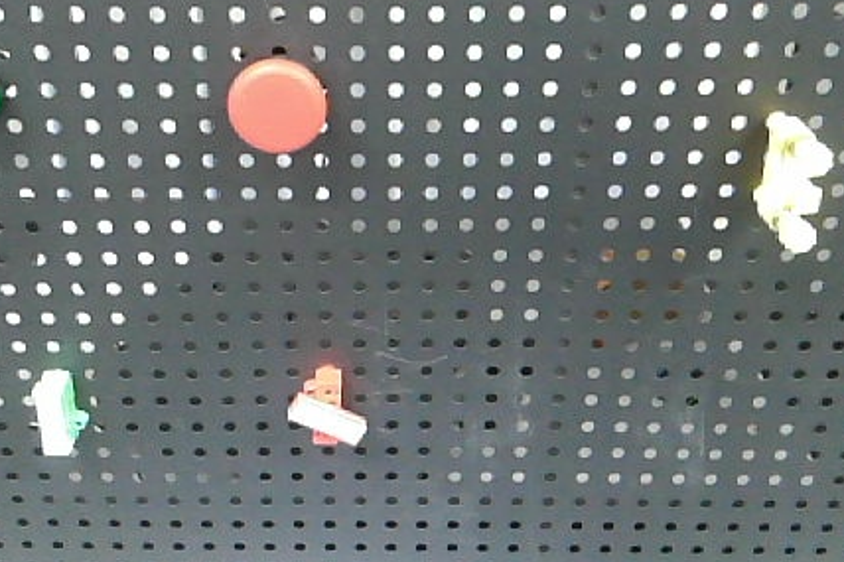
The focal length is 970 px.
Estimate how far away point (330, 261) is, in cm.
43.4
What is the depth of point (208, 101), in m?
0.40
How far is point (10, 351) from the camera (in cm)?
45.7
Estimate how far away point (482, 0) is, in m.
0.38
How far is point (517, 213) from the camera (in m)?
0.42
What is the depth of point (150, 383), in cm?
46.1
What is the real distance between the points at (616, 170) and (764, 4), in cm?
8.7
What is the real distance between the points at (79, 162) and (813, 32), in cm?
30.4
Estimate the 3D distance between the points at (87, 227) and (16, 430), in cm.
12.5
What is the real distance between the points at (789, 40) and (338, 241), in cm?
20.4
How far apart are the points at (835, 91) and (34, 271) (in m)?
0.35
